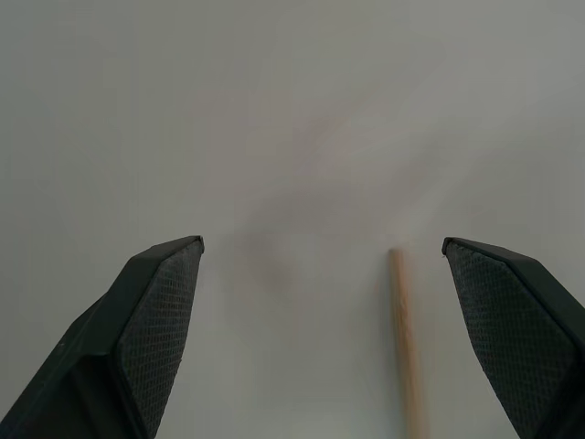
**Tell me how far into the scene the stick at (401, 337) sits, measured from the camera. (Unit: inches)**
Approx. 4.7 inches.

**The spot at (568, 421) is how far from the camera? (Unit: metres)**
Approx. 0.062 metres.

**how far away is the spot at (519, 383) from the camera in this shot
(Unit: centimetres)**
Approx. 6.8 centimetres.

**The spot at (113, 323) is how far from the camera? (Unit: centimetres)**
Approx. 6.0 centimetres.

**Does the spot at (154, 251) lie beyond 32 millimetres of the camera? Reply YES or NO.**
YES.

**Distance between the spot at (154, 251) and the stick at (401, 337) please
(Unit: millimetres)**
Approx. 84 millimetres.

